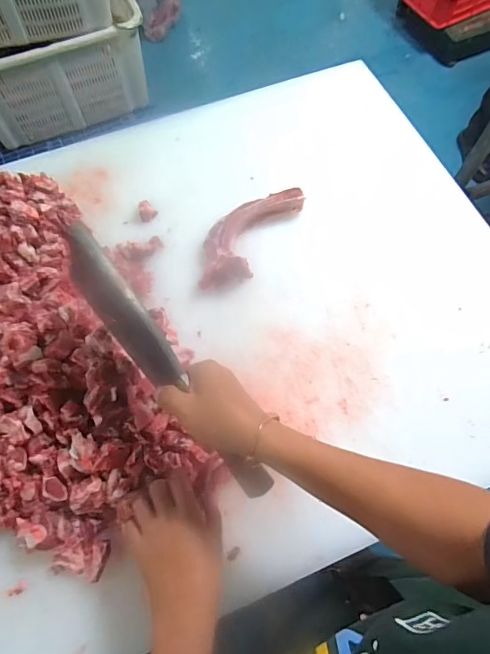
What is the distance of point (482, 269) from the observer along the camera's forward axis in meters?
0.677

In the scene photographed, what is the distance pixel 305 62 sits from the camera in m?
1.840

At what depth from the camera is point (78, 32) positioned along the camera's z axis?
49.15 inches

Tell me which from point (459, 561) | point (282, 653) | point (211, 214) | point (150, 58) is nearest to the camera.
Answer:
point (459, 561)

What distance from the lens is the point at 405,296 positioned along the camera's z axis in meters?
0.657

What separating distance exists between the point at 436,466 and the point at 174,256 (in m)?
0.489

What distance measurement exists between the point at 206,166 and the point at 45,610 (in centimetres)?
68.8

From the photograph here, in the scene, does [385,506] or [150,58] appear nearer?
[385,506]

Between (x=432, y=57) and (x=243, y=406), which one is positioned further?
(x=432, y=57)

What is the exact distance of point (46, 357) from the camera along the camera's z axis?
0.543m

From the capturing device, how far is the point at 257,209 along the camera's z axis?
26.81 inches

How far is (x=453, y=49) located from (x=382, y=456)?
1.905 metres

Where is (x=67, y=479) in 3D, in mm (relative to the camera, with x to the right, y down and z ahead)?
(-217, 187, 527)

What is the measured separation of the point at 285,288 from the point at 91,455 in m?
0.359

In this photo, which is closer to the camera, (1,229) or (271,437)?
(271,437)

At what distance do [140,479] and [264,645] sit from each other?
22.6 cm

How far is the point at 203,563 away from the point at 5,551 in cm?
26.5

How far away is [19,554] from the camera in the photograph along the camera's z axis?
521 mm

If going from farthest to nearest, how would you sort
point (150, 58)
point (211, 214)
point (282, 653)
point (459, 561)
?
point (150, 58) → point (211, 214) → point (282, 653) → point (459, 561)

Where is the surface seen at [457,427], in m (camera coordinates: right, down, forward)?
(0.289, 0.136, 0.583)

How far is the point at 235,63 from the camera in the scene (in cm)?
186.9

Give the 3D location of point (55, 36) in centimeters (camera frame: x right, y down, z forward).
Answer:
(-54.8, -83.9, 124.2)

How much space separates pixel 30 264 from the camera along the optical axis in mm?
653
